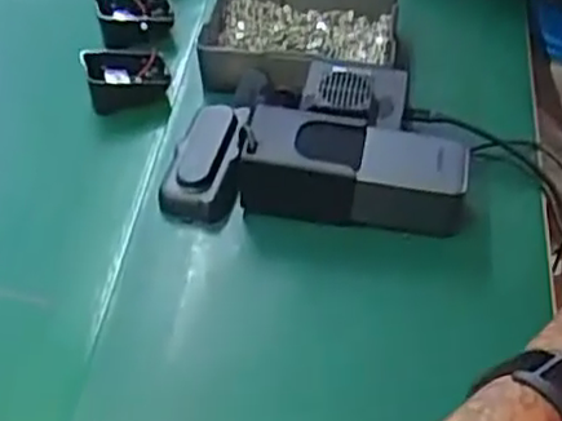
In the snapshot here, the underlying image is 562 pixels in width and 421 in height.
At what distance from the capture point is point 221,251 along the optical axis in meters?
0.590

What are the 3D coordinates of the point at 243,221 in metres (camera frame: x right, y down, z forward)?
(-0.027, 0.008, 0.612)

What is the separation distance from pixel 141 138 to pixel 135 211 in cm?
8.3

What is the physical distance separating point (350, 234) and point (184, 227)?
120mm

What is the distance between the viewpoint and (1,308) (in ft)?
2.326

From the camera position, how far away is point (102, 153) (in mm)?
706

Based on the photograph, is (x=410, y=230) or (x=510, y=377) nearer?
(x=510, y=377)

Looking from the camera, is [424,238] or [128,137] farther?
[128,137]

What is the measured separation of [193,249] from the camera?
590mm

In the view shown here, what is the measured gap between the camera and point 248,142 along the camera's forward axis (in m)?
0.582

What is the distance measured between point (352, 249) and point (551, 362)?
0.814ft

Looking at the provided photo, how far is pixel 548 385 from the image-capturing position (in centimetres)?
35.1

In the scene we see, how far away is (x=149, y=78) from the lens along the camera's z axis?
71.1cm

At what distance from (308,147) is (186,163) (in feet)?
0.301

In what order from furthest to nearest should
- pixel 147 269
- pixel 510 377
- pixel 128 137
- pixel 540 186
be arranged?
pixel 128 137
pixel 540 186
pixel 147 269
pixel 510 377

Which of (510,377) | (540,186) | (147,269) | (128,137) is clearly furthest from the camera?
(128,137)

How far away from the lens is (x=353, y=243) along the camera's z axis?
0.599 meters

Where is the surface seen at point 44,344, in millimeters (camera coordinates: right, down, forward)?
(-206, 117, 742)

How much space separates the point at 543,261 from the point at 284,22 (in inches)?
12.69

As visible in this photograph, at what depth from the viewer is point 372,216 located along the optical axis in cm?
59.2

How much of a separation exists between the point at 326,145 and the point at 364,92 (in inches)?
2.62

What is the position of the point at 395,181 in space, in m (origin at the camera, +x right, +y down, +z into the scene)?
(0.078, -0.020, 0.564)
